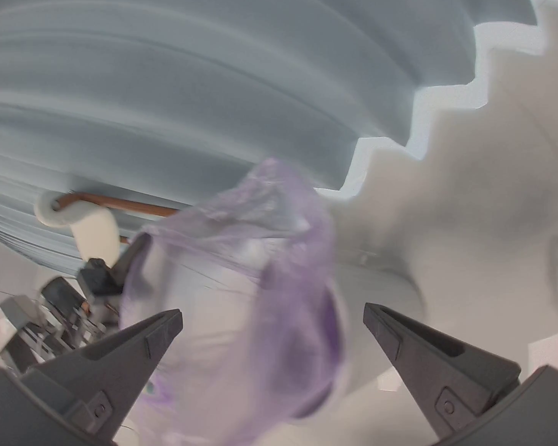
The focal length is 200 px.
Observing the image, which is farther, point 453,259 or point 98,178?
point 98,178

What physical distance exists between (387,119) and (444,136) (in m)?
0.126

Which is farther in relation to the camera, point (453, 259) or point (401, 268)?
point (401, 268)

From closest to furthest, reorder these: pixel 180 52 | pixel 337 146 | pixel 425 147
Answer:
pixel 180 52, pixel 425 147, pixel 337 146

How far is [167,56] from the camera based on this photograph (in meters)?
0.243

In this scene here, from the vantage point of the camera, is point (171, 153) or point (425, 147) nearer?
point (425, 147)

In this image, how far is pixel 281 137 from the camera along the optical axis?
36.9cm

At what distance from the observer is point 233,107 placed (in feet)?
1.044

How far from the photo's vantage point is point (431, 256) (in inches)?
11.38

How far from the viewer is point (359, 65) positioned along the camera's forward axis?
24.0cm

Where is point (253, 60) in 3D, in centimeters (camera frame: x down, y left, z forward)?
(-23.5, 3.6, 23.4)

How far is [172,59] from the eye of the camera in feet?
0.816

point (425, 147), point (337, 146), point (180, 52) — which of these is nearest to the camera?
point (180, 52)

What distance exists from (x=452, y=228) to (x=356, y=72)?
0.293 meters

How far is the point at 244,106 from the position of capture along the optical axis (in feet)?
1.065

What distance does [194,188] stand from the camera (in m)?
0.468

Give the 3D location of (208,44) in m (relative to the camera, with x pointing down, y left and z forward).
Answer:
(-0.257, 0.102, 0.211)

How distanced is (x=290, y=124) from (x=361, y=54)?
183mm

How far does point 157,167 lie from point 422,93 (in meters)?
0.612

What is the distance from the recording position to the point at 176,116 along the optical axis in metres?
0.289

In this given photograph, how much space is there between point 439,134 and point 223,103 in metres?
0.411

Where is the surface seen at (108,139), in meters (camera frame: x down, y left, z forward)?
(-0.198, 0.408, 0.354)

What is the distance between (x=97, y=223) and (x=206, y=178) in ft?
1.236
